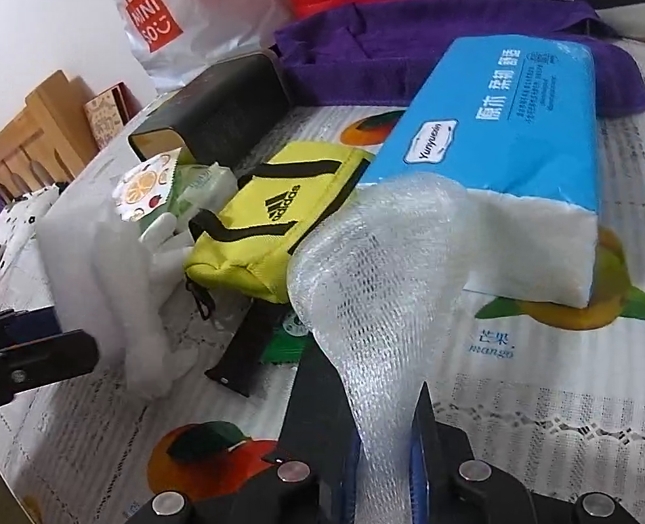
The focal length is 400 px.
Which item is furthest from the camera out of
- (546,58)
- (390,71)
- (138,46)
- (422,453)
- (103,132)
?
(103,132)

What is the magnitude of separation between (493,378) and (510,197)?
6.5cm

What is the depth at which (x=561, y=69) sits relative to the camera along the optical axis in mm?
152

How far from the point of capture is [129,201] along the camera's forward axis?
0.243 m

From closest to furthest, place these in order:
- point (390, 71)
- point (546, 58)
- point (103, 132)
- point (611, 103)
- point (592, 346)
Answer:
point (592, 346)
point (546, 58)
point (611, 103)
point (390, 71)
point (103, 132)

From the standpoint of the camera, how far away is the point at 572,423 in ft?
0.360

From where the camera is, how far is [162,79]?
573 millimetres

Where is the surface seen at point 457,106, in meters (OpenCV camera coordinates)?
(0.055, -0.066, 0.154)

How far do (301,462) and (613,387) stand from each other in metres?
0.111

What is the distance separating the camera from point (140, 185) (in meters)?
0.249

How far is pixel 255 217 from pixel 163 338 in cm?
7.4

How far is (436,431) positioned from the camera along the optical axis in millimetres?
88

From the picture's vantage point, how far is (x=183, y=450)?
159mm

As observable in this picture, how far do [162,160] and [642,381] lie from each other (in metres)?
0.294

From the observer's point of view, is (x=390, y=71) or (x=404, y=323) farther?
(x=390, y=71)

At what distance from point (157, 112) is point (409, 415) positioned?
308mm

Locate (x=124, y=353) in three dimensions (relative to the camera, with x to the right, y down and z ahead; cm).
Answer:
(-8.8, 3.8, 16.0)

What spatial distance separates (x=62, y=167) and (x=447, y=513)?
1.316 metres

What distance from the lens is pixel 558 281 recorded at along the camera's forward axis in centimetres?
13.2

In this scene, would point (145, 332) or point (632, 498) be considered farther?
point (145, 332)

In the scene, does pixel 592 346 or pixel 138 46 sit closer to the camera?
pixel 592 346

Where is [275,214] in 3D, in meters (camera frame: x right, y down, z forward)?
(-0.023, -0.023, 0.194)

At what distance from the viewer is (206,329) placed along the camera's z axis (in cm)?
20.1
